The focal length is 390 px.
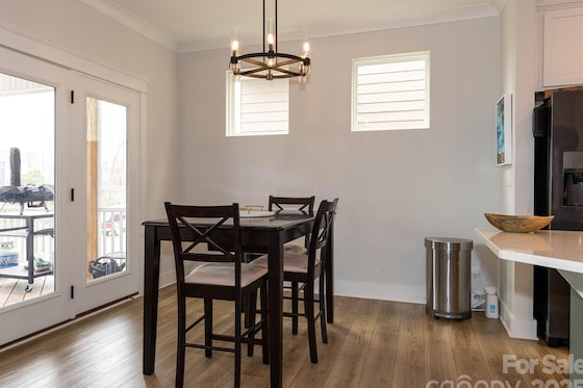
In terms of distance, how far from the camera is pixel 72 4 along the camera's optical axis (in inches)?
123

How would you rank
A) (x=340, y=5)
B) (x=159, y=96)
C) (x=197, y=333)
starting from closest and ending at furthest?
(x=197, y=333)
(x=340, y=5)
(x=159, y=96)

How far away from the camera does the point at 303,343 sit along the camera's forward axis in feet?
9.17

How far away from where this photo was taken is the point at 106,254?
11.9 feet

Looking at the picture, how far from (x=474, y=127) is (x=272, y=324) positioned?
2.76 meters

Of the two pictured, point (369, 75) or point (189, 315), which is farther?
point (369, 75)

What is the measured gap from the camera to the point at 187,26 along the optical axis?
407 centimetres

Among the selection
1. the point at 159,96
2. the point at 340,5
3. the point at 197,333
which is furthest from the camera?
the point at 159,96

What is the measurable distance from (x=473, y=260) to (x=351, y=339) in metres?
1.58

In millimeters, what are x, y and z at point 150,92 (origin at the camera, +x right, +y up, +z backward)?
(-1517, 1095, -4157)

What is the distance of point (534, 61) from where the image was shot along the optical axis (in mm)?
2993

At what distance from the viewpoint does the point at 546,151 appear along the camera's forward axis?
2.92 metres

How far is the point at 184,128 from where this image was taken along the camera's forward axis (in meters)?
4.63

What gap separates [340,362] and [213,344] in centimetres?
90

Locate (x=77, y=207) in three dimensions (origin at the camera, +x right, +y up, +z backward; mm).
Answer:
(-1809, -115, -3248)

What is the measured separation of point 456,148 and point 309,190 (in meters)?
1.48

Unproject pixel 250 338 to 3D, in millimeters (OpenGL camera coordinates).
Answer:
(-248, -867, -2342)

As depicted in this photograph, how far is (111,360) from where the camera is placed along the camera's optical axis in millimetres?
2483

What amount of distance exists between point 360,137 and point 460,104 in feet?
3.17

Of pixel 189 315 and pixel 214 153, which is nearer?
pixel 189 315

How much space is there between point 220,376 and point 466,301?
2.21 metres

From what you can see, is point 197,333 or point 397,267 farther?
point 397,267

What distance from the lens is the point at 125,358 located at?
8.26 feet
